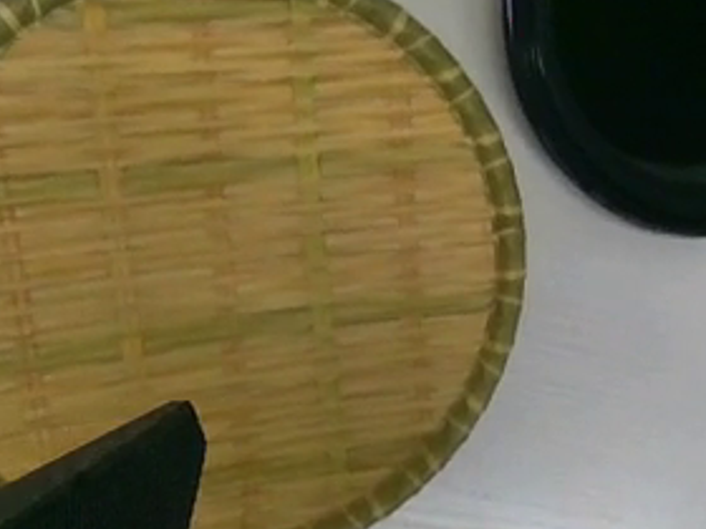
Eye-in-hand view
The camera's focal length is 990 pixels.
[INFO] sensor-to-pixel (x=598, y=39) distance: 0.310 m
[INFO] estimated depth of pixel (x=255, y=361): 0.300 m
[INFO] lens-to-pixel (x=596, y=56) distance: 0.311 m
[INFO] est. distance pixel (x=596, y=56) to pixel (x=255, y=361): 0.142 m
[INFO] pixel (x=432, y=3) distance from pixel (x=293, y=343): 0.112 m
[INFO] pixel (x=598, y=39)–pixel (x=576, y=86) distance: 0.018 m
